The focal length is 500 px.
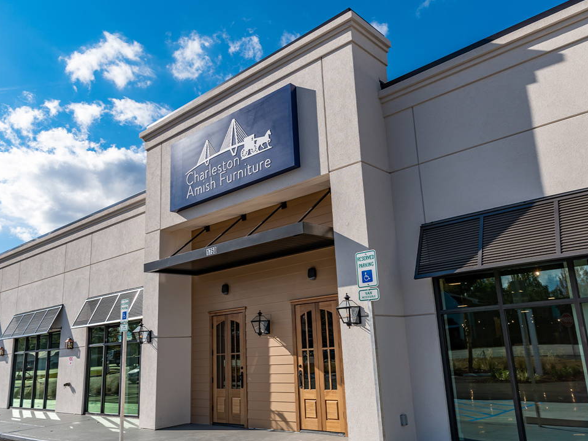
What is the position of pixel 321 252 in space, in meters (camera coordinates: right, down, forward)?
(0.57, 0.65, 10.25)

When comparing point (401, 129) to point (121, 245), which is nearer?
point (401, 129)

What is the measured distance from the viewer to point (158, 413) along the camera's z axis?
11.3 meters

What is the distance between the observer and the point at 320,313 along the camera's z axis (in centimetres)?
1005

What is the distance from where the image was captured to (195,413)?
39.3ft

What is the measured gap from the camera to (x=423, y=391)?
8.18 metres

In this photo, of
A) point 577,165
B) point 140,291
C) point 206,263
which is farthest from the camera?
point 140,291

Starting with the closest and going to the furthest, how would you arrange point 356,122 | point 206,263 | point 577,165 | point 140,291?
point 577,165
point 356,122
point 206,263
point 140,291

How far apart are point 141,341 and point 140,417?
1.74 m

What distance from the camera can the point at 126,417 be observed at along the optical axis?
1321 centimetres

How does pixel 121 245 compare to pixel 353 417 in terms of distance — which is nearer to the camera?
pixel 353 417

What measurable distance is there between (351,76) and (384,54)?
60.2 inches

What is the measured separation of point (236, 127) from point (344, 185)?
10.9 ft

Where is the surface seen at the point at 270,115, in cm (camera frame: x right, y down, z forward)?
(-47, -214, 1011)

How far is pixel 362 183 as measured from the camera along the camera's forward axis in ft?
27.9

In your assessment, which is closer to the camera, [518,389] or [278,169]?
[518,389]

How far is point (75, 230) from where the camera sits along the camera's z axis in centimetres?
1705

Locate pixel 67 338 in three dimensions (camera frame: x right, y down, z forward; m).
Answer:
(-7.19, 3.76, 15.91)

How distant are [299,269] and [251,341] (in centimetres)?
209

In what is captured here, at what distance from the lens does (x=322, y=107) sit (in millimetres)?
9423

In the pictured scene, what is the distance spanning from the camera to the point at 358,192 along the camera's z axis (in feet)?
28.0

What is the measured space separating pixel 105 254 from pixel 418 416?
10907 mm

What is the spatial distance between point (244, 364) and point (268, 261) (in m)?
2.36
